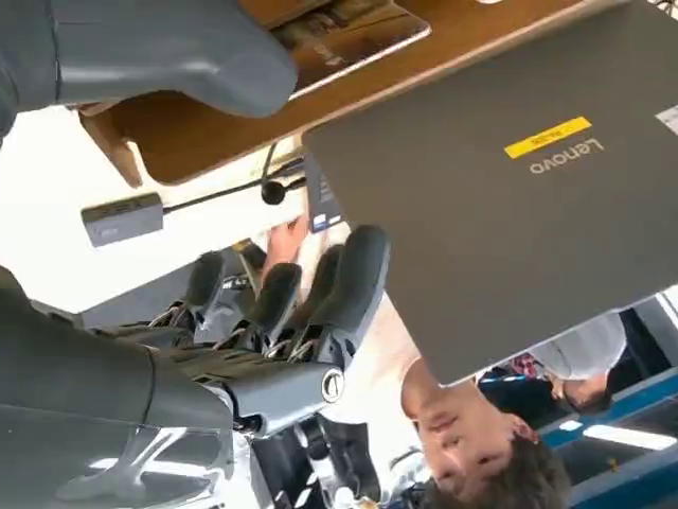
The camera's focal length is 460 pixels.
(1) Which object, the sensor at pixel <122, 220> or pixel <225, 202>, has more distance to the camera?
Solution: pixel <225, 202>
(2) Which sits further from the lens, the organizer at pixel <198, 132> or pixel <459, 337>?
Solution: pixel <459, 337>
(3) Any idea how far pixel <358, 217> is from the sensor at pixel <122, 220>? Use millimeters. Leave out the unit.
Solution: 216
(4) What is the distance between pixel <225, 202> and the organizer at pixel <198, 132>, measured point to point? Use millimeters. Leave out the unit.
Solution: 332
